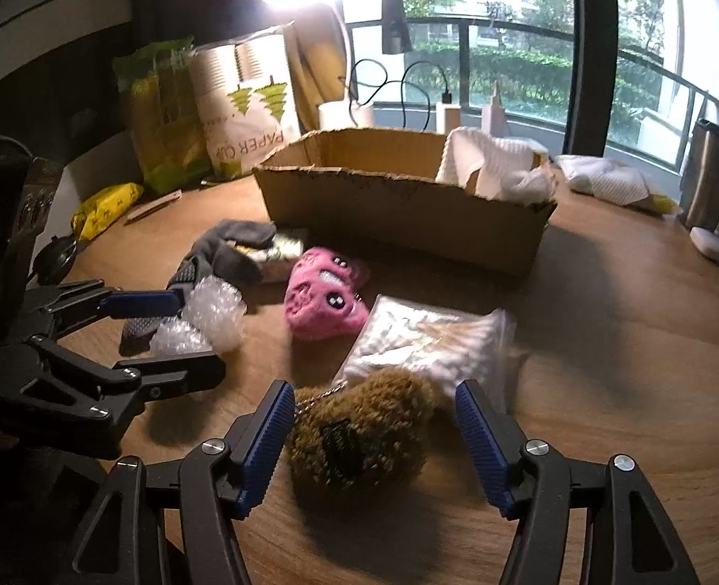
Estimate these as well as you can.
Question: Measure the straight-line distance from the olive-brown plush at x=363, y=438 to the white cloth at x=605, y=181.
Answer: 42.1 cm

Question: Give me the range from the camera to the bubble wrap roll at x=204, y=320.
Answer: 17.7 cm

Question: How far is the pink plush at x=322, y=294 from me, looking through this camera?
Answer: 19.0 cm

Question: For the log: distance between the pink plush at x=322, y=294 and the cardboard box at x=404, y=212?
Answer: 9.1 cm

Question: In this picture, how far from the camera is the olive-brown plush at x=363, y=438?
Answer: 11.3 cm

